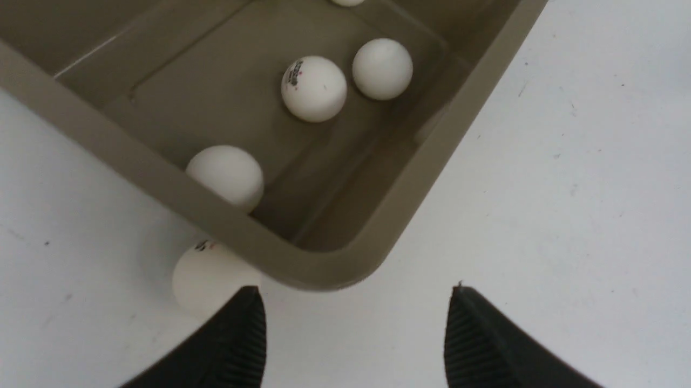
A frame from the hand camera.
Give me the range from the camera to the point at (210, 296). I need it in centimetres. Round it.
roughly 22 cm
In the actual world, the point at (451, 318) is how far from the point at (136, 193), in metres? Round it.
roughly 0.21 m
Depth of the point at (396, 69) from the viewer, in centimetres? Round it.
roughly 32 cm
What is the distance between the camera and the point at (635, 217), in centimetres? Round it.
roughly 37 cm
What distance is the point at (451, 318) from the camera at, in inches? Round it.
roughly 4 in
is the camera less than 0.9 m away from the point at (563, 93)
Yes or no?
yes
